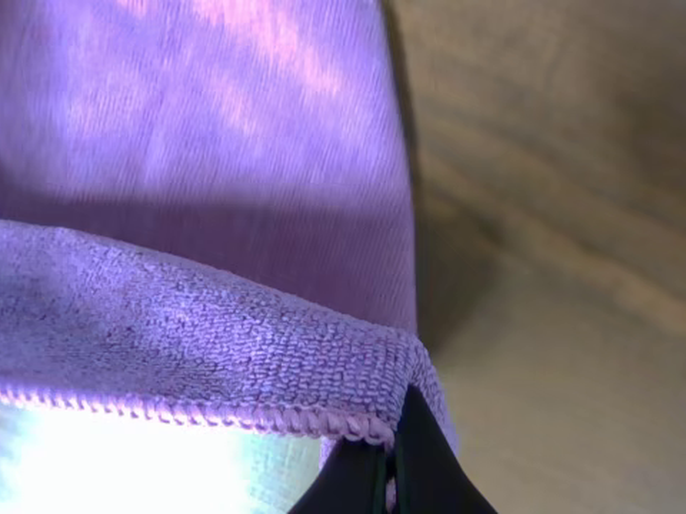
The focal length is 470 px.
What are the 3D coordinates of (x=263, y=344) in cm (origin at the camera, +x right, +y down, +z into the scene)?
(-1.6, 1.8, 9.8)

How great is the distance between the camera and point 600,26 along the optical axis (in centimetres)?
20.4

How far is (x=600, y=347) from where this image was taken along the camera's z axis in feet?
0.665

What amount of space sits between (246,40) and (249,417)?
174mm

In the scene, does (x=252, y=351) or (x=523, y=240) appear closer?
(x=252, y=351)

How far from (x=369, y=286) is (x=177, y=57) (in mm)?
130

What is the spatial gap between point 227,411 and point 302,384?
0.57 inches

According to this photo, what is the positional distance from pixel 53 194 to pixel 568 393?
245 mm

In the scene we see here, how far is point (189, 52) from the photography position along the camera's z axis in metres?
0.207

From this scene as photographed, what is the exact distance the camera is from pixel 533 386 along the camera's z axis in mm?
204

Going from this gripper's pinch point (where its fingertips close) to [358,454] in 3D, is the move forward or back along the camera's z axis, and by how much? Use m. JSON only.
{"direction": "back", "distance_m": 0.029}

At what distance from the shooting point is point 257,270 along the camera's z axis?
0.202 m

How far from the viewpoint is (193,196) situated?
206 millimetres

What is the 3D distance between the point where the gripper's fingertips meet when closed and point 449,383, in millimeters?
121

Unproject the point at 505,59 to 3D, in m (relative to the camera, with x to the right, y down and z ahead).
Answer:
(0.075, -0.091, 0.206)

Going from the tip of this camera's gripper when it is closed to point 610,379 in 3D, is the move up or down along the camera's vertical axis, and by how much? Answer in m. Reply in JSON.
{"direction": "down", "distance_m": 0.022}

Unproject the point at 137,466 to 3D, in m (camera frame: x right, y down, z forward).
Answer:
(-0.090, 0.093, 0.213)

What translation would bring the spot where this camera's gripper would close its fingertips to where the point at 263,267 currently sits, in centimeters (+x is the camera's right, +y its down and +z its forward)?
(-4.1, -3.0, 10.7)

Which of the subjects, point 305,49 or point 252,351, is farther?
point 305,49

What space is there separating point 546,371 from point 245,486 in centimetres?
14.5

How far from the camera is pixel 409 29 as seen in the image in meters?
0.208

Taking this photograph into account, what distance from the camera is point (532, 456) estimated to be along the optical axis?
0.669 ft

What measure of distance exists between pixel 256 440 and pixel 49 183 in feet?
0.473

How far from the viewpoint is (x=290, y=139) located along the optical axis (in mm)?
203
